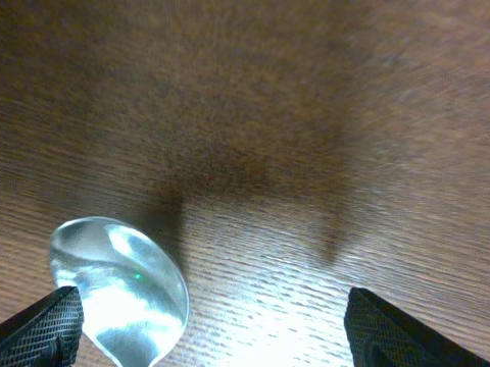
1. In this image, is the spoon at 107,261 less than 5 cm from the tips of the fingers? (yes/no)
yes
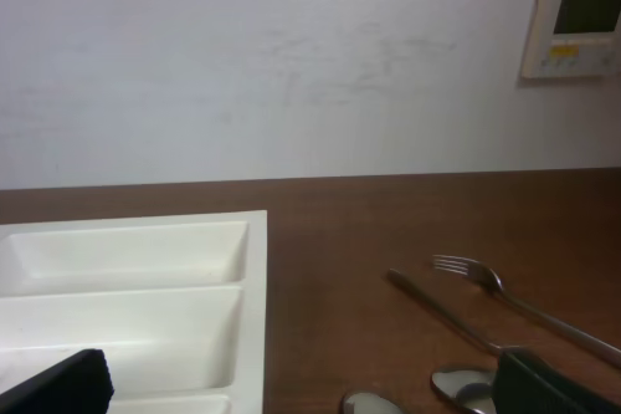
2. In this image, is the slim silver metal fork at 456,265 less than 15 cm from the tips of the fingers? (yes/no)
no
